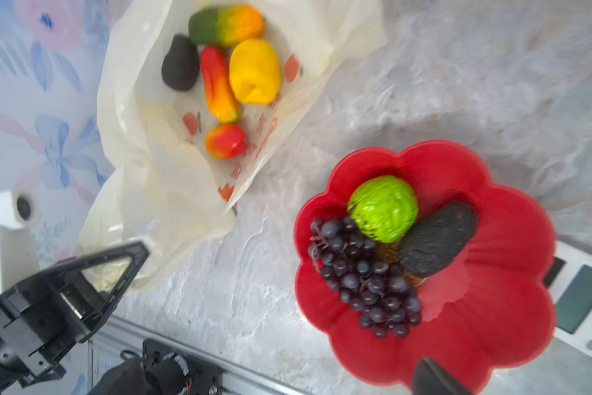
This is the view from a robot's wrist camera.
the on-screen vertical direction for getting the red-yellow toy mango at <217, 85> to the green-orange toy mango at <226, 24> is up
The vertical direction in the picture that takes the yellow lumpy toy fruit at <255, 70> to the small red-yellow rounded fruit at <226, 140> is down.
